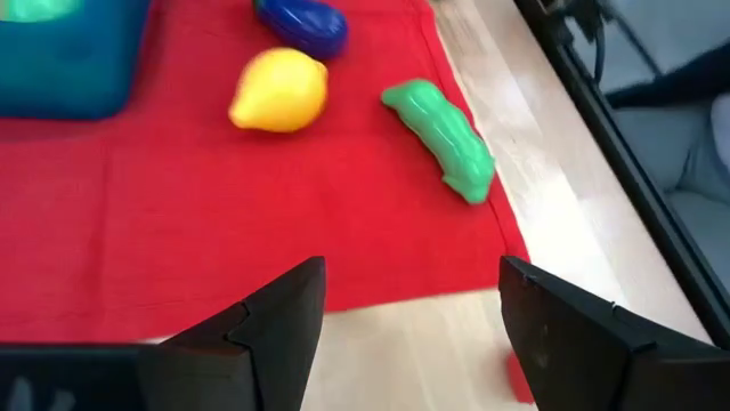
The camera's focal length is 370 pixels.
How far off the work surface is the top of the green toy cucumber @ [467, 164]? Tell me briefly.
It reaches 2.2 centimetres.
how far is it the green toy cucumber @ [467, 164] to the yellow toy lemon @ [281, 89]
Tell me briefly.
My estimate is 10.8 centimetres.
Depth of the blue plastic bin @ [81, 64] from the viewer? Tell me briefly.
Somewhere near 16.6 centimetres.
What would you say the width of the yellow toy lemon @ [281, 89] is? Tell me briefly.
About 4.5 centimetres, judging by the image.
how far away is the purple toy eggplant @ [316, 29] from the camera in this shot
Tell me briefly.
23.0 centimetres from the camera.
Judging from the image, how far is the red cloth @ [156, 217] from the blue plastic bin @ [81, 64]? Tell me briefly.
Somewhere around 7.6 centimetres.
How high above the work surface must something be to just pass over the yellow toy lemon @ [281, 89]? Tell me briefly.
Its top is 3.7 centimetres up.
